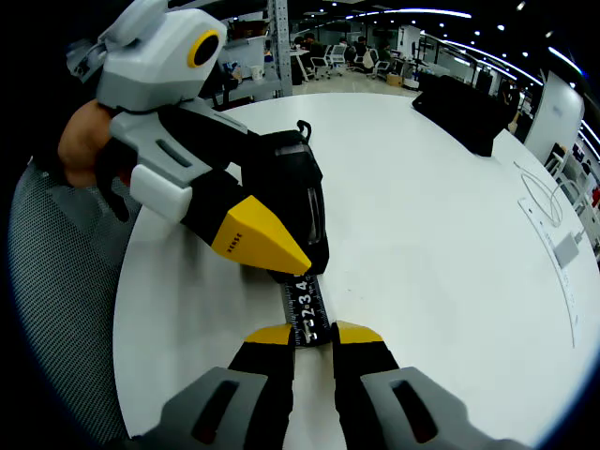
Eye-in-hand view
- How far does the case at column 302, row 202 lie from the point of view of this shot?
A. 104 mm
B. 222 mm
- A. 104 mm
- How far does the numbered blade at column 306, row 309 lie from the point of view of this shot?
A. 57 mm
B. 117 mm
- B. 117 mm
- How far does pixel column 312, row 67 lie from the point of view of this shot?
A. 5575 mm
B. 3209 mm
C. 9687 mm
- B. 3209 mm
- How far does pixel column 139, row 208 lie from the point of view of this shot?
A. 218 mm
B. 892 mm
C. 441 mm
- A. 218 mm
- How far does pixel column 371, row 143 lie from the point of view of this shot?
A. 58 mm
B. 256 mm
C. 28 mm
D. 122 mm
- B. 256 mm
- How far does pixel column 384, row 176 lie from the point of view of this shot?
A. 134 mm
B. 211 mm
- B. 211 mm
